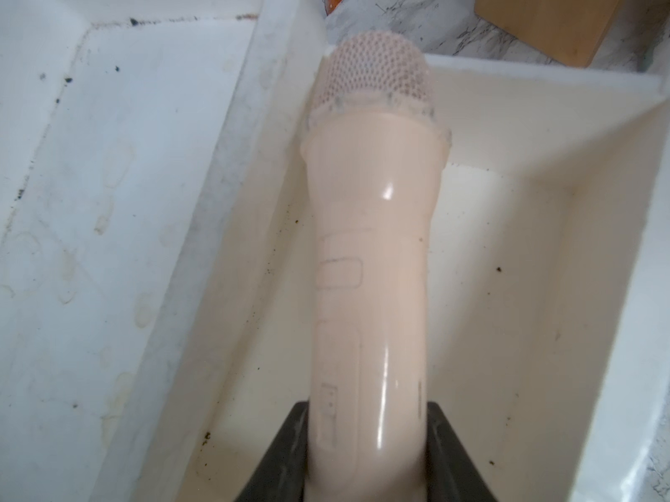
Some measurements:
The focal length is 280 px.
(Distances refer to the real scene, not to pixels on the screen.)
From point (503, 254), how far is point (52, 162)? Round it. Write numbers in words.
twenty-four centimetres
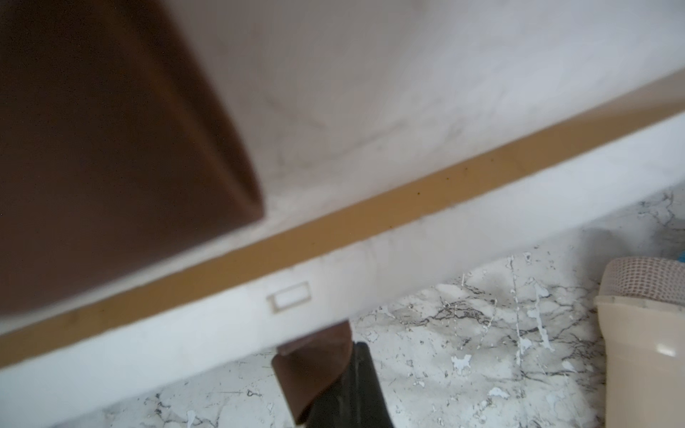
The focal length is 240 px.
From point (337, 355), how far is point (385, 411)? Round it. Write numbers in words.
two centimetres
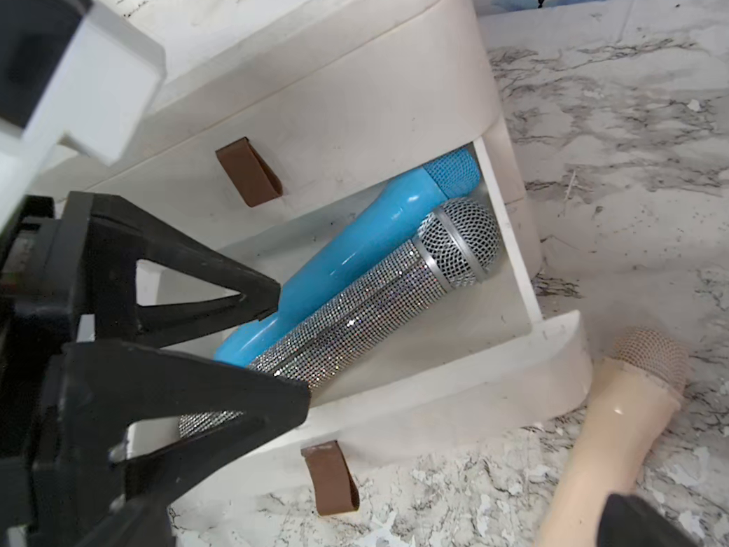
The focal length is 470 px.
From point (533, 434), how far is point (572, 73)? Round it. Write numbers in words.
thirty-four centimetres
